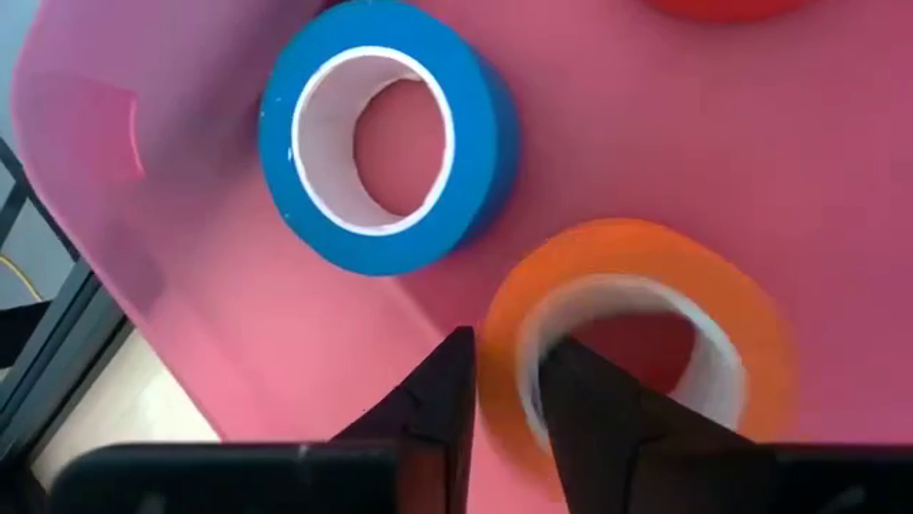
Input: To centre the orange tape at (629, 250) in a zoomed-in view, which direction should the view window pan, left or right?
1) right
2) left
Output: 1
Input: Which side should I shove the orange tape from, left or right, so it slides out of the frame across the closer side edge?
1) left
2) right
Output: 1
Input: If you were moving the pink tray at (721, 130) instead, would you move it left or right, as the camera sees it, to put it dead centre?
1) left
2) right
Output: 1
